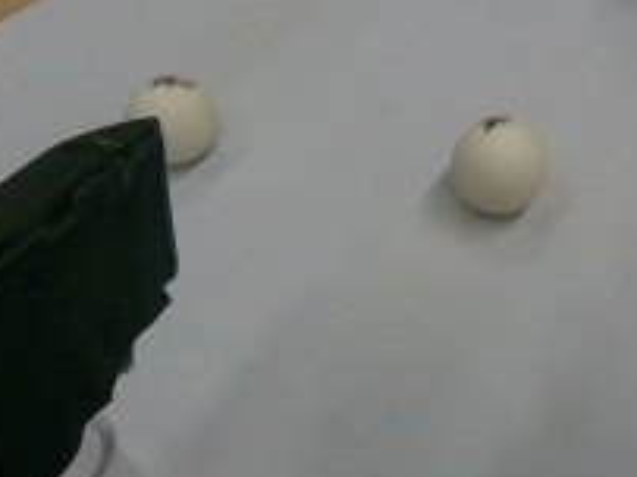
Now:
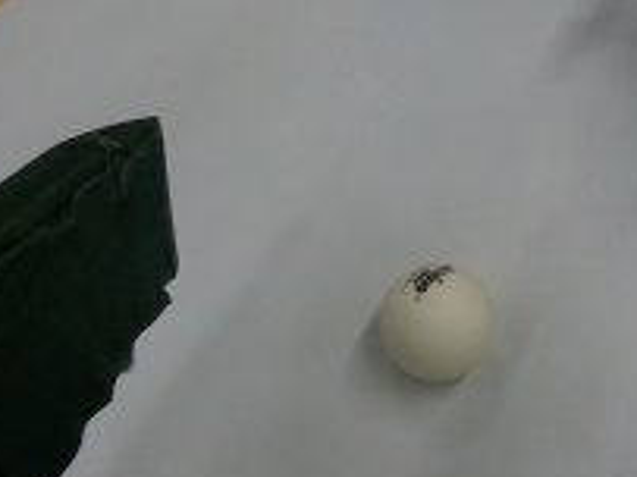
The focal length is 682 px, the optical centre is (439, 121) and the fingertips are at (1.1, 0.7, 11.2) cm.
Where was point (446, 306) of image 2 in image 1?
[510, 139]
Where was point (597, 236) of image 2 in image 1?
out of view
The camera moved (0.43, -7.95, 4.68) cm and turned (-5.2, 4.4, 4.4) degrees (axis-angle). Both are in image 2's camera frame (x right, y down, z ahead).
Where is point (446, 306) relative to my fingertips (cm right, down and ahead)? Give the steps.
Match in image 1: (510, 139)
Lens distortion: small
With the camera's turn undone = (510, 139) rotated by (5.2, -4.4, -4.4) degrees = (456, 74)
Parallax in y = 74 − 306 = -232 px
Pixels from centre = 74 − 121 = -47 px
Depth = (focal length × move down − pixels from centre × move ahead) ÷ parallax = (682 × (-7.95) − (-47) × 4.68) ÷ (-232) = (-5421.9 − (-219.96)) ÷ (-232) = -5201.94 ÷ (-232) = 22.4 cm
Right of the camera = (x − centre x) × depth ÷ focal length = (446 − 439) × 22.4 ÷ 682 = 0.2 cm
Down from the camera = (y − centre y) × depth ÷ focal length = (306 − 121) × 22.4 ÷ 682 = 6.1 cm
From the fingertips = (right, down, depth) − fingertips = (0.2, 6.1, 22.4) − (1.1, 0.7, 11.2) = (-0.9, 5.4, 11.2) cm
If I closed now, would that point be between the fingertips? no
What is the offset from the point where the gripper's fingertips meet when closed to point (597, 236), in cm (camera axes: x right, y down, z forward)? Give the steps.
Match in image 1: out of view, so can't triangulate
Estimated depth ≈ 28.3 cm
Right of the camera = (x − centre x) × depth ÷ focal length = (597 − 439) × 28.3 ÷ 682 = 6.6 cm
Down from the camera = (y − centre y) × depth ÷ focal length = (236 − 121) × 28.3 ÷ 682 = 4.8 cm
From the fingertips = (right, down, depth) − fingertips = (6.6, 4.8, 28.3) − (1.1, 0.7, 11.2) = (5.5, 4.1, 17.1) cm
If I closed now, would that point be between the fingertips? no
